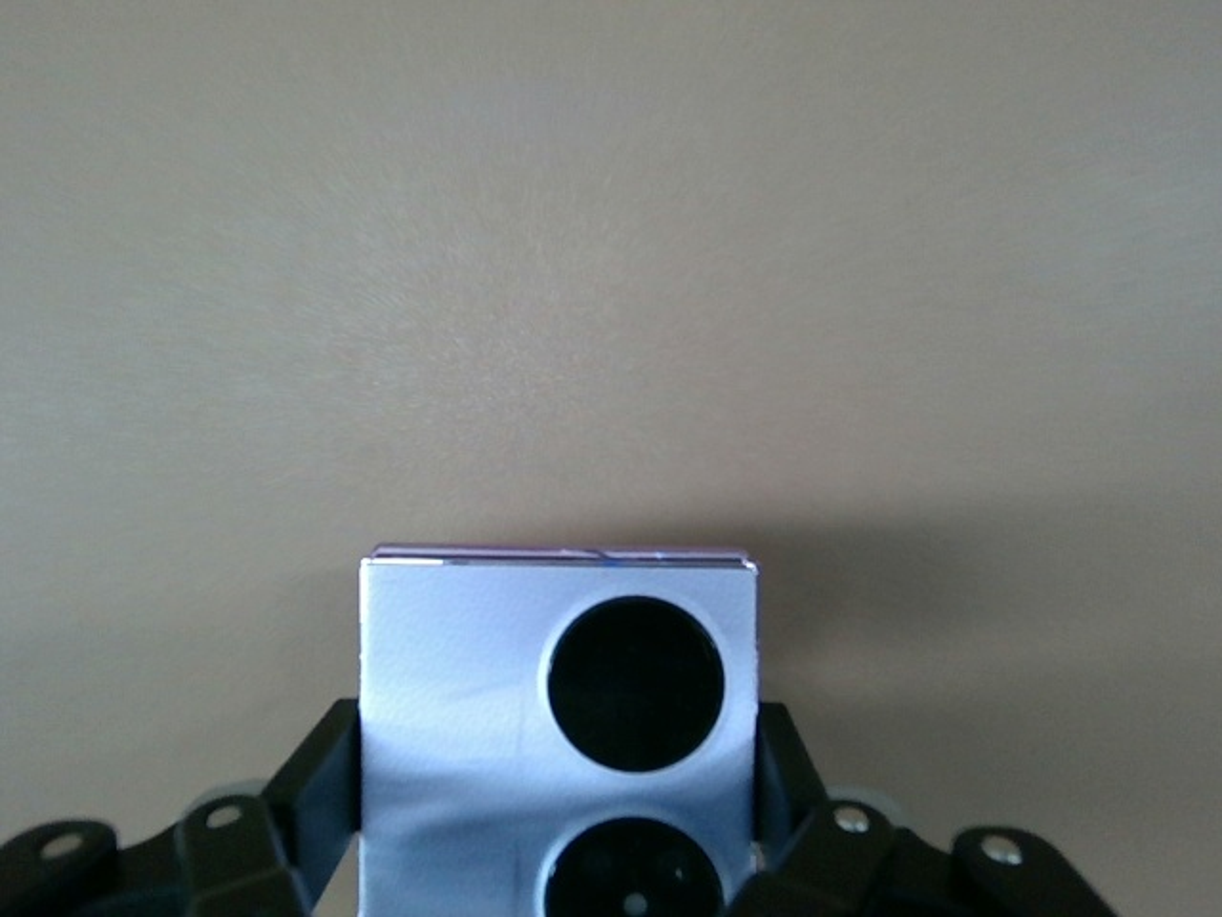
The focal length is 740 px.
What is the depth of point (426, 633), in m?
0.140
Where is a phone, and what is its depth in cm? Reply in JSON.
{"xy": [562, 696], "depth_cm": 13.9}
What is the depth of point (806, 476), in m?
0.184
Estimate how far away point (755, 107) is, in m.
0.181
